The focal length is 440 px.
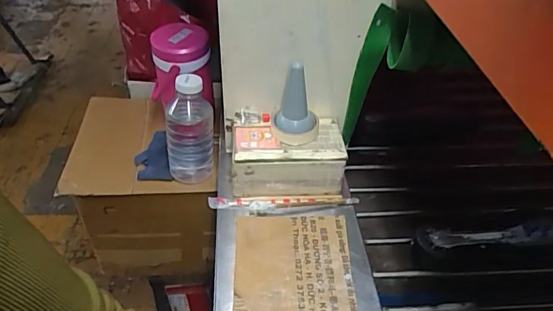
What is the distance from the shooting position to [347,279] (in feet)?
2.126

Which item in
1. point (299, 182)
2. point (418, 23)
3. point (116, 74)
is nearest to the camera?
point (418, 23)

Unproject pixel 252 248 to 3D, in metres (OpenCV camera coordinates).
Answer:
(-0.038, 0.147, 0.689)

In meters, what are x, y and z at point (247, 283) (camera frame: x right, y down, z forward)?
(-0.041, 0.184, 0.630)

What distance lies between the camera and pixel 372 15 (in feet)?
2.253

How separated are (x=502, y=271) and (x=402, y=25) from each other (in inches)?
17.38

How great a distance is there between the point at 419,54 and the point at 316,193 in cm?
28.9

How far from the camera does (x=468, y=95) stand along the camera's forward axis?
38.09 inches

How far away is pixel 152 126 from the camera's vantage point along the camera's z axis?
1.073 meters

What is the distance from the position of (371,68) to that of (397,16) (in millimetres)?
107

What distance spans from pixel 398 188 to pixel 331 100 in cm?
23.0

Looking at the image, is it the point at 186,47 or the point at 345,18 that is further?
the point at 186,47

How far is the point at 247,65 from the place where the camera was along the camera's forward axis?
74.3 cm

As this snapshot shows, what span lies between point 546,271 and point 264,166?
506 mm

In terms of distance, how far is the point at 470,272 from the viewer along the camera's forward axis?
28.63 inches

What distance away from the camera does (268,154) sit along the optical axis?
0.734 metres

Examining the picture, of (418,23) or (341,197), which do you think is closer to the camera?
(418,23)

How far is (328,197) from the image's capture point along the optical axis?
77.7 cm

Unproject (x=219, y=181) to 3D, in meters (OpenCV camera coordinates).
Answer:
(-0.115, 0.052, 0.885)

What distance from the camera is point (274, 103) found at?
0.788m

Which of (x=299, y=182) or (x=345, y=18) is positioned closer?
(x=345, y=18)

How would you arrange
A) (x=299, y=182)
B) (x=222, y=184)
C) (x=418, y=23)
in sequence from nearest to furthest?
(x=418, y=23), (x=299, y=182), (x=222, y=184)

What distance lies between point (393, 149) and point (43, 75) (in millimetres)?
2321
